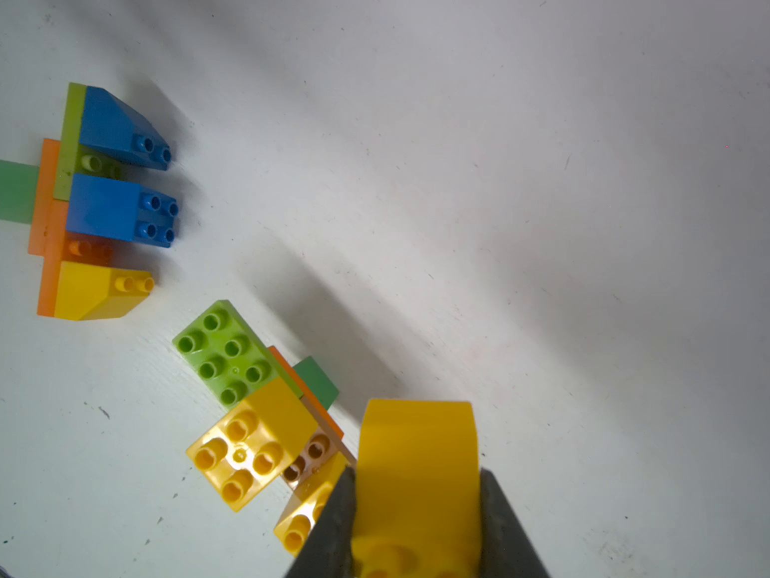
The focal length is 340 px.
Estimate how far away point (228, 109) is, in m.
0.227
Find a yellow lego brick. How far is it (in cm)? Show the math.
Position in the image: (256, 440)
Opposite edges: (228, 412), (281, 472)
Apparent size = √((281 - 228)² + (472 - 412)²) = 80 px
Real size ≈ 3.1 cm
Depth = focal length × real size / apparent size = 340 × 3.1 / 80 = 13.2 cm
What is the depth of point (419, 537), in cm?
7.6
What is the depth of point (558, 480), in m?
0.242
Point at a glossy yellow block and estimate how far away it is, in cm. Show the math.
Position in the image: (100, 292)
Opposite edges: (101, 318), (108, 267)
Apparent size = √((108 - 101)² + (318 - 267)²) = 51 px
Real size ≈ 3.2 cm
Depth = focal length × real size / apparent size = 340 × 3.2 / 51 = 21.3 cm
